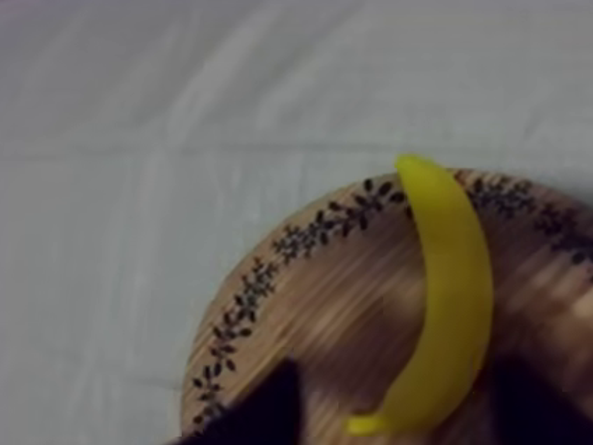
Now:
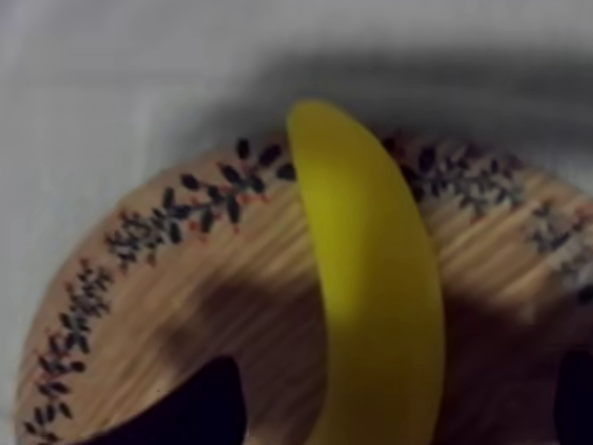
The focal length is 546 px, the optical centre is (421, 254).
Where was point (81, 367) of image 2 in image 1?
[248, 332]
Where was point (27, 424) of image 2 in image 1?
[195, 380]
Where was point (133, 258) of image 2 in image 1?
[294, 255]
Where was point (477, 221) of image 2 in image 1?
[509, 220]
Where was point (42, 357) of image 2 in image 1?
[217, 328]
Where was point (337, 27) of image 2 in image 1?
[420, 114]
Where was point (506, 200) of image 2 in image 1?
[525, 206]
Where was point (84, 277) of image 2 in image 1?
[257, 270]
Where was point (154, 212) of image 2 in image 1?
[310, 225]
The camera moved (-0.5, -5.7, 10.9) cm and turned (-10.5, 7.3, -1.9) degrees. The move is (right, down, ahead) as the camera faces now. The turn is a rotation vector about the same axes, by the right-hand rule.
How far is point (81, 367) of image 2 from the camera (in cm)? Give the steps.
In image 1: (248, 332)
Lens distortion: too large to triangulate
Depth ~ 17.7 cm
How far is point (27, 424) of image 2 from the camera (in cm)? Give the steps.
In image 1: (195, 380)
Lens distortion: too large to triangulate
Depth ~ 18.0 cm
